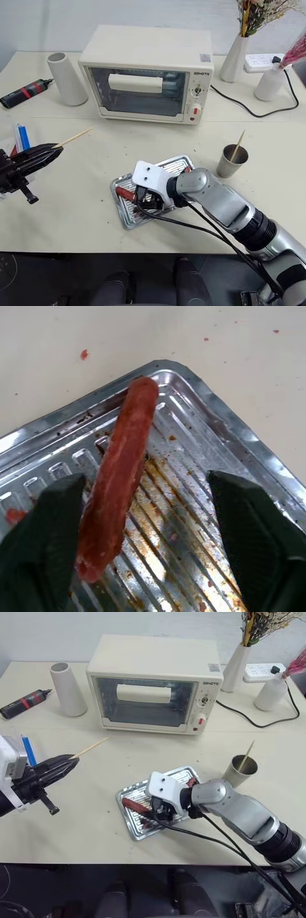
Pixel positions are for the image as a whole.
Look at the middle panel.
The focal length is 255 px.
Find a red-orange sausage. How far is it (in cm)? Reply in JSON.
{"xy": [117, 478], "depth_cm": 10.8}
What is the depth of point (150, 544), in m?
0.122
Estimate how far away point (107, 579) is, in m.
0.114
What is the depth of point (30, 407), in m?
0.146
